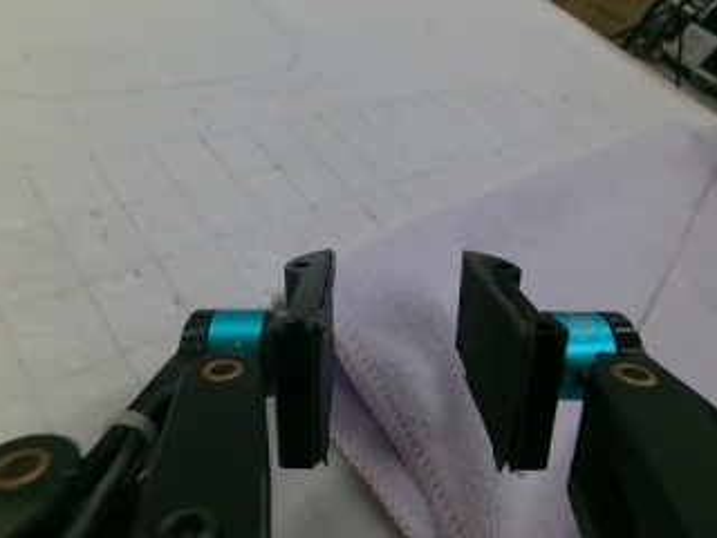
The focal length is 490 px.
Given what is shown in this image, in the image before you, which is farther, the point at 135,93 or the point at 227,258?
the point at 135,93

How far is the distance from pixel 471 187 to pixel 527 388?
161mm

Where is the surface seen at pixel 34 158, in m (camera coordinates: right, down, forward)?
(-0.102, -0.035, 0.150)

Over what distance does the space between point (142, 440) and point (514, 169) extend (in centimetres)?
22.3

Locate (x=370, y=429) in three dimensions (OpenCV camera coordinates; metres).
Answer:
(0.003, 0.035, 0.106)

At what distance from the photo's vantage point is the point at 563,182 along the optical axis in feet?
0.804

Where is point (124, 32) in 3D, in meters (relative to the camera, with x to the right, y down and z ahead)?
(-0.102, -0.103, 0.209)

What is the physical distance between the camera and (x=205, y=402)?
0.063 metres

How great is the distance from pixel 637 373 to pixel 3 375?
0.416ft

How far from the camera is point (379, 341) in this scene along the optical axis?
0.120m

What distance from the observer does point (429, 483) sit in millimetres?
96

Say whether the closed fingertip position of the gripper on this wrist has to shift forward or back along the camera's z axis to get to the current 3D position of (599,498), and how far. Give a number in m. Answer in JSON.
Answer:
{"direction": "back", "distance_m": 0.047}

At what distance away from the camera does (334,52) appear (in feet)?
0.856

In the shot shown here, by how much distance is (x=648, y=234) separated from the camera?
0.243 metres

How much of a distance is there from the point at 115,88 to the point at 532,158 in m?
0.199

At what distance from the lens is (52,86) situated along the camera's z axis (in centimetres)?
17.3

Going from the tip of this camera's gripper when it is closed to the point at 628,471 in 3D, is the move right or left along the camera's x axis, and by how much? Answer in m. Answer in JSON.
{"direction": "right", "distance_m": 0.024}

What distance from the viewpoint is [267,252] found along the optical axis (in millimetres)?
157

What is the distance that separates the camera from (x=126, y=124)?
17.3 cm

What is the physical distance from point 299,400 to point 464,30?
1.128 feet

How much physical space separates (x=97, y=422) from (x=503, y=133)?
23.4cm

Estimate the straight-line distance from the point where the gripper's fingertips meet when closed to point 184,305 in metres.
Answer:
0.060

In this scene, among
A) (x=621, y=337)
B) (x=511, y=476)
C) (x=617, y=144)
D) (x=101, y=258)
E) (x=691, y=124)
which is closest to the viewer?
(x=621, y=337)

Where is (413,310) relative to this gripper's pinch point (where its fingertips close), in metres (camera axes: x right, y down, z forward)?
(0.008, 0.005, 0.028)

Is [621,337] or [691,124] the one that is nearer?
[621,337]

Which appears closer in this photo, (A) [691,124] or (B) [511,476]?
(B) [511,476]

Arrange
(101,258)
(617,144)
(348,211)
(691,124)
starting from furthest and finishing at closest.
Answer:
(691,124)
(617,144)
(348,211)
(101,258)
